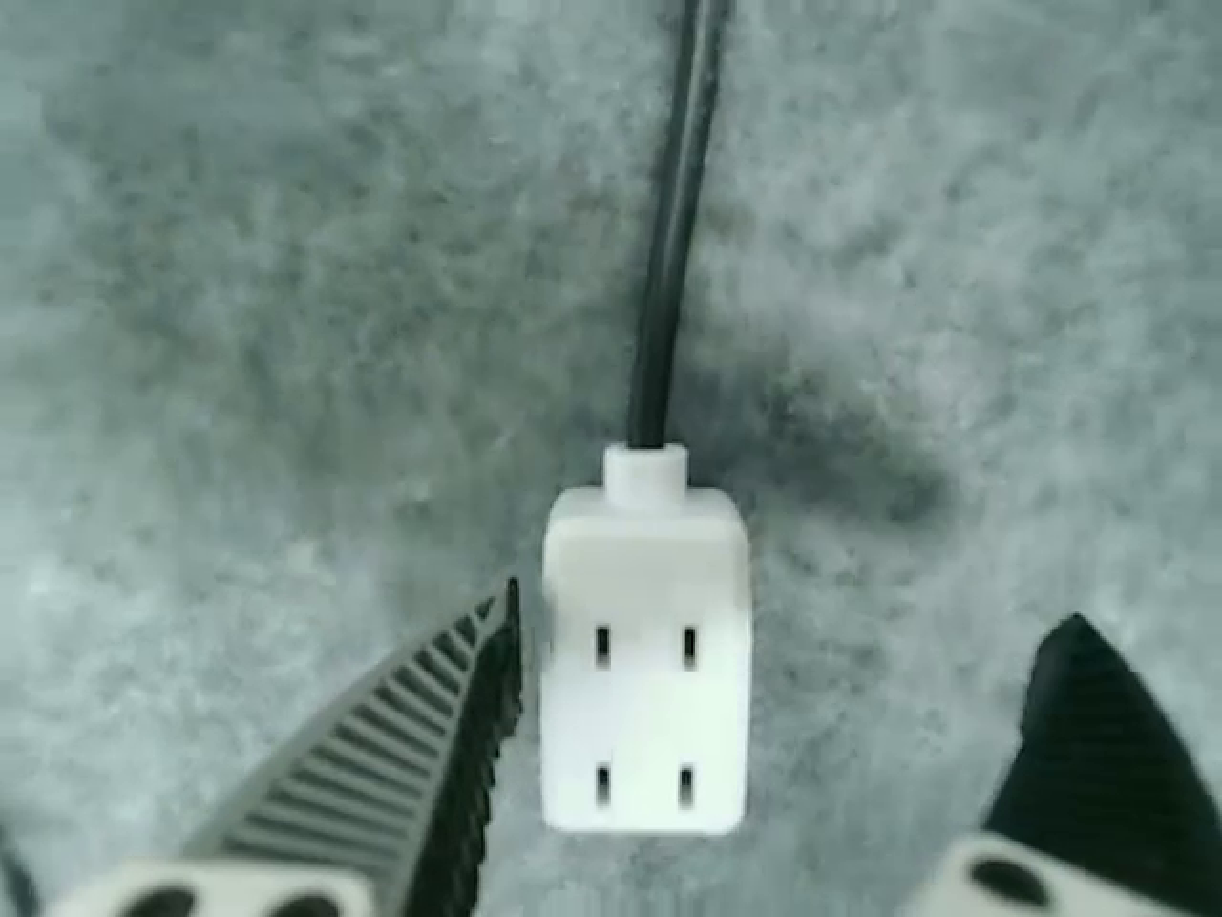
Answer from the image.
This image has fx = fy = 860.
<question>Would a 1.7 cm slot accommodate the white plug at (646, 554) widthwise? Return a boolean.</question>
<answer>False</answer>
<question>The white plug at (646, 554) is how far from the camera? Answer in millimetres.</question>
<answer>Approximately 119 mm.</answer>
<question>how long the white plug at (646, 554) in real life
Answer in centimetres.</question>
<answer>5.7 cm, roughly.</answer>
